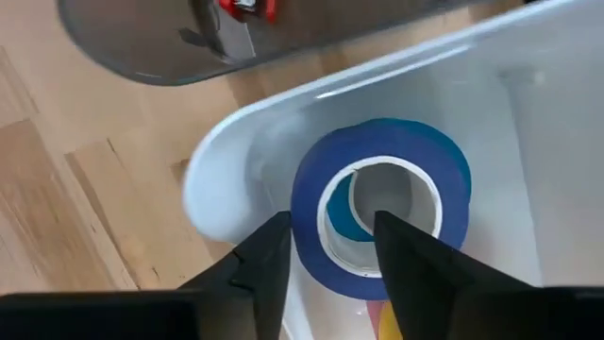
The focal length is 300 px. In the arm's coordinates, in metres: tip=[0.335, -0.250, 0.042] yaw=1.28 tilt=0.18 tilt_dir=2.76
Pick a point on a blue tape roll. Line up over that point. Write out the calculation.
Blue tape roll: at (311, 202)
Spot straight below the gripper: (335, 218)
Offset right in the image ≈ -0.008 m
Offset up in the image ≈ 0.010 m
Image right, in the arm's axes = (cos(yaw), sin(yaw)) = (cos(1.28), sin(1.28)) = (0.287, 0.958)
Image up, in the arm's axes = (-sin(yaw), cos(yaw)) = (-0.958, 0.287)
Move = offset right × image right + offset up × image up = -0.008 × (0.287, 0.958) + 0.010 × (-0.958, 0.287) = (-0.012, -0.005) m
New position = tip + move = (0.335, -0.250) + (-0.012, -0.005) = (0.323, -0.255) m
Distance to move = √((-0.012)² + (-0.005)²) = 0.013 m
Lined up already (within 0.02 m)? 0.013 < 0.02, so yes
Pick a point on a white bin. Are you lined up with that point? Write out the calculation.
White bin: at (215, 179)
Spot straight below the gripper: (335, 218)
Offset right in the image ≈ -0.034 m
Offset up in the image ≈ 0.021 m
Image right, in the arm's axes = (cos(yaw), sin(yaw)) = (cos(1.28), sin(1.28)) = (0.287, 0.958)
Image up, in the arm's axes = (-sin(yaw), cos(yaw)) = (-0.958, 0.287)
Move = offset right × image right + offset up × image up = -0.034 × (0.287, 0.958) + 0.021 × (-0.958, 0.287) = (-0.030, -0.027) m
New position = tip + move = (0.335, -0.250) + (-0.030, -0.027) = (0.305, -0.277) m
Distance to move = √((-0.030)² + (-0.027)²) = 0.040 m
Lined up (within 0.02 m)? 0.040 ≥ 0.02, so no
